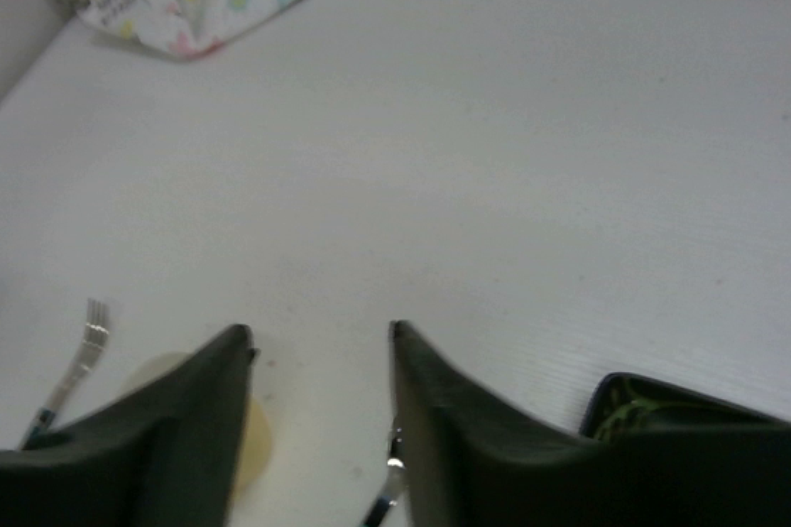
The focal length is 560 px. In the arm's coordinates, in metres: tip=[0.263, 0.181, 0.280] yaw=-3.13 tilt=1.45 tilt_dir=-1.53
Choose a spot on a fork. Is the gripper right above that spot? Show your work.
Fork: at (81, 350)
Where the gripper would land: (446, 500)
Offset right in the picture ≈ -0.305 m
Offset up in the picture ≈ 0.140 m
Picture right, in the arm's axes = (cos(yaw), sin(yaw)) = (cos(-3.13), sin(-3.13)) = (-1.000, -0.012)
Picture up, in the arm's axes = (-sin(yaw), cos(yaw)) = (0.012, -1.000)
Move = offset right × picture right + offset up × picture up = -0.305 × (-1.000, -0.012) + 0.140 × (0.012, -1.000) = (0.307, -0.136) m
Target = tip + move = (0.263, 0.181) + (0.307, -0.136) = (0.570, 0.045) m
Length of the move = √(0.307² + (-0.136)²) = 0.336 m
Lined up (within 0.02 m)? 0.336 ≥ 0.02, so no
